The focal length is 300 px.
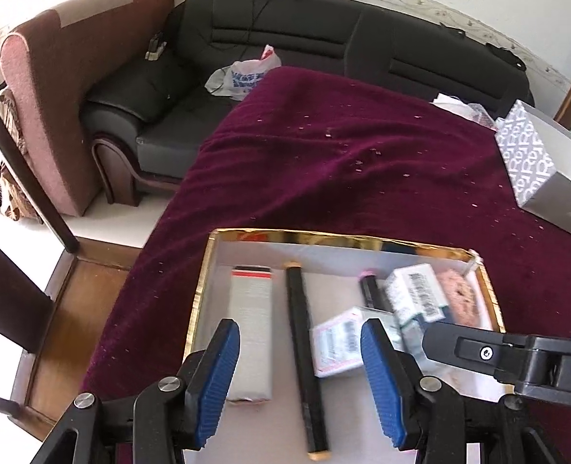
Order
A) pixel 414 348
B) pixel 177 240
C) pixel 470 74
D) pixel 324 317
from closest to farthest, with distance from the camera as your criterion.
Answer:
pixel 414 348 → pixel 324 317 → pixel 177 240 → pixel 470 74

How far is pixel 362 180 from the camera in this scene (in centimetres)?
30.8

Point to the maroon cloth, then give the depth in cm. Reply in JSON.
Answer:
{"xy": [345, 157], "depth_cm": 31.9}

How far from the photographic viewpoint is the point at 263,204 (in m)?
0.27

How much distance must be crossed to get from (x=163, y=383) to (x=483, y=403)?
0.312 ft

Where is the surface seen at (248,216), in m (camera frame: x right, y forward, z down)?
(-0.032, 0.254, -0.014)

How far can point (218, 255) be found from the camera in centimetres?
21.1

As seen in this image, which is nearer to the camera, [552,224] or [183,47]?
[552,224]

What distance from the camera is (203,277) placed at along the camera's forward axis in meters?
0.18

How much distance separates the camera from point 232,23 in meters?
1.06

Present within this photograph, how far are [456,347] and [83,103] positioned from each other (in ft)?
4.09

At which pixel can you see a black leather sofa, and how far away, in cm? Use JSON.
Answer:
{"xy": [296, 51], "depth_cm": 110.6}

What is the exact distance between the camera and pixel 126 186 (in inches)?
43.91

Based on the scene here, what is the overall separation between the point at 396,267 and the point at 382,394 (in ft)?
0.54

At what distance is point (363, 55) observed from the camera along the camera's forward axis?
1.08 meters

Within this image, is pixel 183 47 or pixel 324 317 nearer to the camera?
pixel 324 317

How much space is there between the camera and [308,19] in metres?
1.03

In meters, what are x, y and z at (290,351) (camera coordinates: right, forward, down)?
(0.003, 0.192, 0.081)

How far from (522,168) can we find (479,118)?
721 mm
